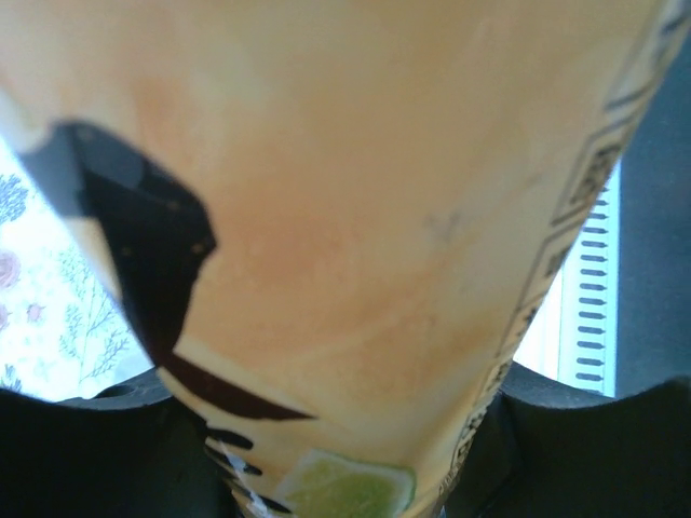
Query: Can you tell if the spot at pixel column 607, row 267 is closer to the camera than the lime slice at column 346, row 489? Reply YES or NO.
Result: NO
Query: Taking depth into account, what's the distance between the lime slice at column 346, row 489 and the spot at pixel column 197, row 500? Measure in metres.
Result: approximately 0.028 m
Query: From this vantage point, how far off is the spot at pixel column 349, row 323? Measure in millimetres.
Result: approximately 53 mm
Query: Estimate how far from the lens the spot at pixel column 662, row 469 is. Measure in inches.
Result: approximately 1.6 in
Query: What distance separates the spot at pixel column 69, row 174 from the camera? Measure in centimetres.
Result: approximately 4.5 cm
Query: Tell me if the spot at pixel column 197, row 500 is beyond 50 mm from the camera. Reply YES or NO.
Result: YES
